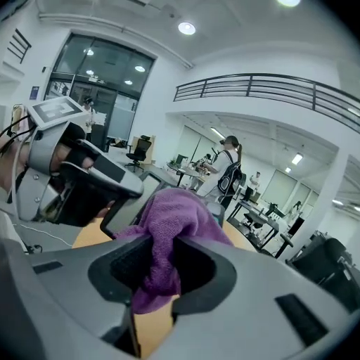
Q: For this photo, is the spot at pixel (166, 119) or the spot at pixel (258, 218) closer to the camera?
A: The spot at pixel (258, 218).
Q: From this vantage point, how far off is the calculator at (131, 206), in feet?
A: Estimated at 0.4 ft.
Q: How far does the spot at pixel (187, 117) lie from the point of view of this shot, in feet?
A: Roughly 15.3 ft.
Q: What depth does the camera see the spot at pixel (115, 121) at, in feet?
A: Estimated at 10.8 ft.
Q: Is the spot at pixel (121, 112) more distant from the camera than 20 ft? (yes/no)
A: No.
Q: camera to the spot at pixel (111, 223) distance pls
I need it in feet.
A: About 0.3 ft.
